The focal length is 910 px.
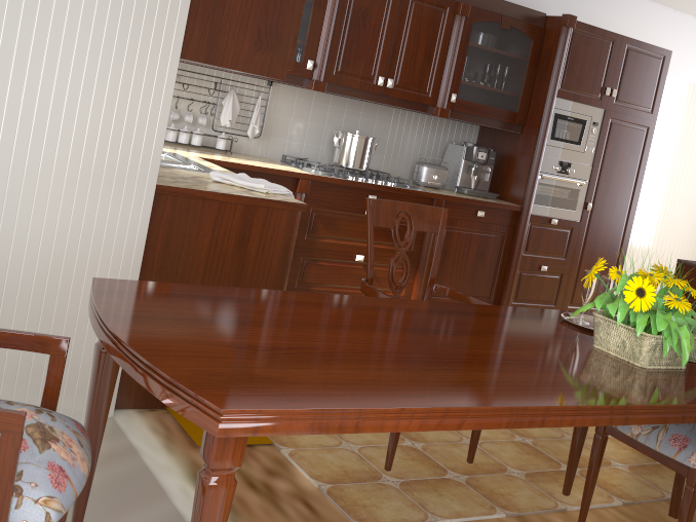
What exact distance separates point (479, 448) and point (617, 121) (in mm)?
3114

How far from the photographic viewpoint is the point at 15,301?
8.97 feet

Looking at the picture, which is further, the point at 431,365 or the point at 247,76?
the point at 247,76

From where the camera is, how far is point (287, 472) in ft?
10.1

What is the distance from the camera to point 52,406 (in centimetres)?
176

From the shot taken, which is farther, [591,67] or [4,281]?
[591,67]

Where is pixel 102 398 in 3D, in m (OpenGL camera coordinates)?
(-0.51, -0.28, -1.96)

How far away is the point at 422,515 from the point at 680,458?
0.93 metres

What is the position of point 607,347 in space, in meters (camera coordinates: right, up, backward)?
(0.63, -0.21, -2.21)

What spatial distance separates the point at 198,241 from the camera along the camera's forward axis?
3325mm

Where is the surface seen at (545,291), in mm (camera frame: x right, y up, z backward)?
(1305, -200, -5958)

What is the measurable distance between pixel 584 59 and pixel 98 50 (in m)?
3.75

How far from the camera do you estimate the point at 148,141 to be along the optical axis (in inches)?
120

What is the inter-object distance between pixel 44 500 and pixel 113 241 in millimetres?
1670

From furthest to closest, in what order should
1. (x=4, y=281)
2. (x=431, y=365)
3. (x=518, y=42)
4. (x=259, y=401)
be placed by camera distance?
(x=518, y=42) → (x=4, y=281) → (x=431, y=365) → (x=259, y=401)

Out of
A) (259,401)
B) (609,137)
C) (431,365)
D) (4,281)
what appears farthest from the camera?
(609,137)

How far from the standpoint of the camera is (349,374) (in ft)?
5.33

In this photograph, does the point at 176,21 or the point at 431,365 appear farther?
the point at 176,21

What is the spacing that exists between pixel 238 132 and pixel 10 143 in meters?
2.75

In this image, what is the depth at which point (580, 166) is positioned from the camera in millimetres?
5855

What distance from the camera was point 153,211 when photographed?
3214 millimetres

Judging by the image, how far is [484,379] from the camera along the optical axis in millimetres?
1759

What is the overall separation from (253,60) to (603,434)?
176cm
